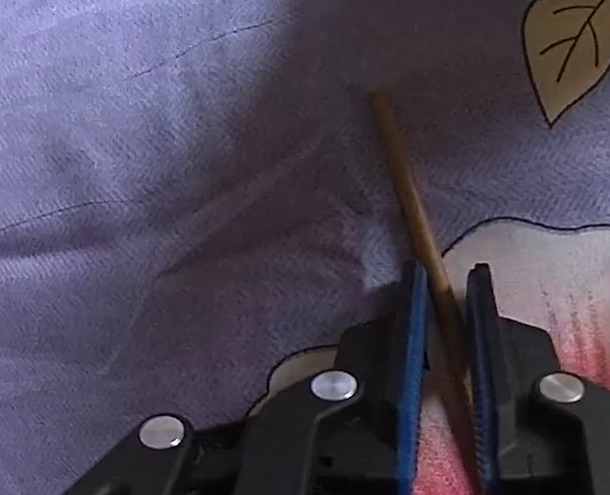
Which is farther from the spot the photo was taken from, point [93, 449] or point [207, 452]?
point [93, 449]
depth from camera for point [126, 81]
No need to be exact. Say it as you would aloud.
sixteen centimetres
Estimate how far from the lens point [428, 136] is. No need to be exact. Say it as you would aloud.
thirteen centimetres
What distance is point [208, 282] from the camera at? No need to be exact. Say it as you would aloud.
fourteen centimetres
